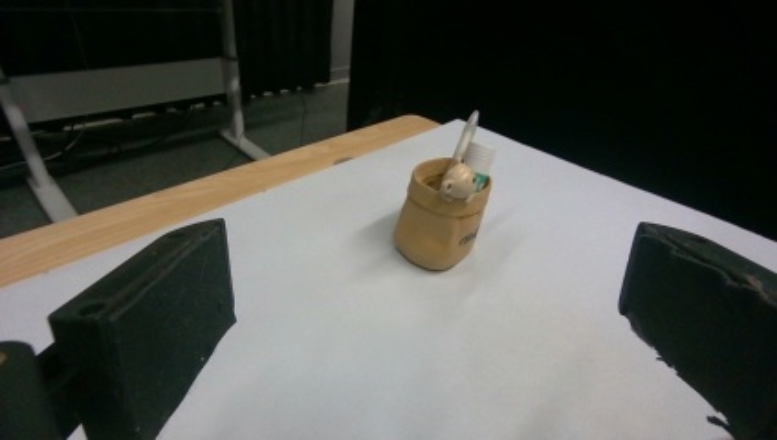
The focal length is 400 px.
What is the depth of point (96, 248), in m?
0.36
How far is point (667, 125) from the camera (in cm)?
78.0
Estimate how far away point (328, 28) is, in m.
2.55
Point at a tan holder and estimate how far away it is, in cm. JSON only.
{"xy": [442, 215], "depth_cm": 33.3}
